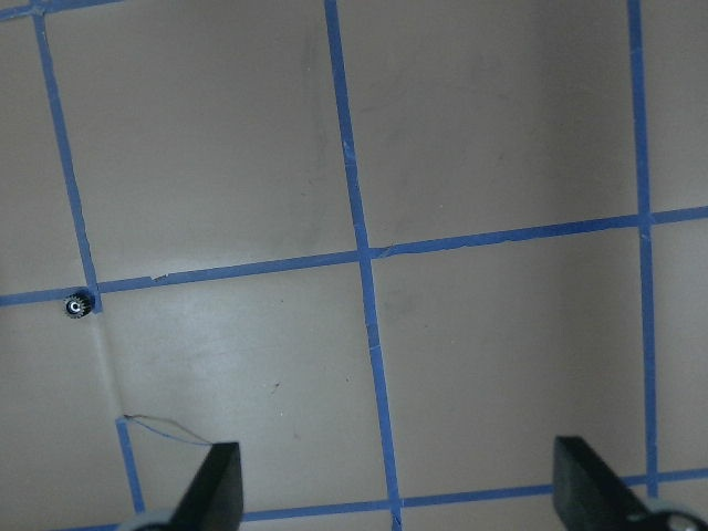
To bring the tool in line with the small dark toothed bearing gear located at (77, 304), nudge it left.
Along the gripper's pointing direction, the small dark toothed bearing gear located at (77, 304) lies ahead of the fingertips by 297 mm.
